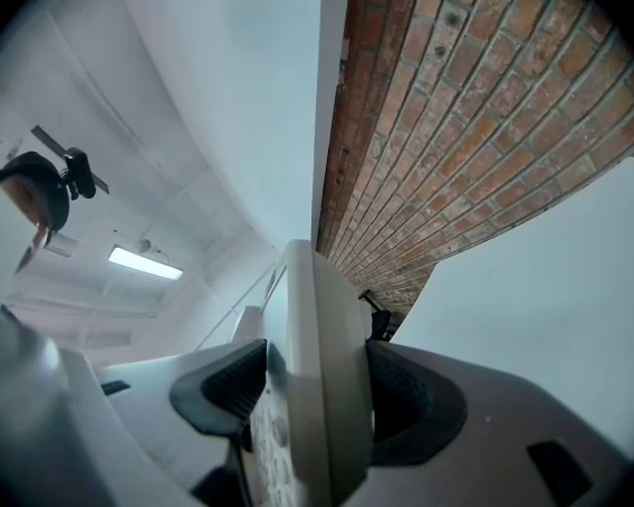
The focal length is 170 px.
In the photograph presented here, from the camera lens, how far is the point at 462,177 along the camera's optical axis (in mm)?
382

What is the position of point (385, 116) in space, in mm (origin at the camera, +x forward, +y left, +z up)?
(418, -209, 420)

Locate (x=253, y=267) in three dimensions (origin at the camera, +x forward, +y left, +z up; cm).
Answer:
(306.8, 119.1, -25.9)

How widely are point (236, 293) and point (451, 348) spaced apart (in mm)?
3198

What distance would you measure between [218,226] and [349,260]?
7.828ft

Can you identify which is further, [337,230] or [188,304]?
[188,304]

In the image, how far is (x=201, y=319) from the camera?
8.888 ft

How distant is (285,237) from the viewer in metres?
1.949

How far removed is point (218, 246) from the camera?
3032mm

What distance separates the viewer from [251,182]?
50.30 inches

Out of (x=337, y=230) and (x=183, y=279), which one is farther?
(x=183, y=279)

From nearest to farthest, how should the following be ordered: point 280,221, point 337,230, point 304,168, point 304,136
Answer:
point 304,136, point 304,168, point 337,230, point 280,221

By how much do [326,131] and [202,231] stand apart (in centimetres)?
273.2

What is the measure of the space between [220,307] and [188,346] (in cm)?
108.3

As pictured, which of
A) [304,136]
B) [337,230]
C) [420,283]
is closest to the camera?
[304,136]

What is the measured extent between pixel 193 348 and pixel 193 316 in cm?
62.9

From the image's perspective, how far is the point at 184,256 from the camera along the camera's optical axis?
97.11 inches

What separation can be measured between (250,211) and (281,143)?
1.730m

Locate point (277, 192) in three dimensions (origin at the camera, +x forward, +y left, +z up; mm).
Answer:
(1091, 266, 411)

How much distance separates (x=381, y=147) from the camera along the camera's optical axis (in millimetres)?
519

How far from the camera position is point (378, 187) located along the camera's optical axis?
2.195 ft

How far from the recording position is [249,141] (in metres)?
0.786

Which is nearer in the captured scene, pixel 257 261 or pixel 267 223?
pixel 267 223
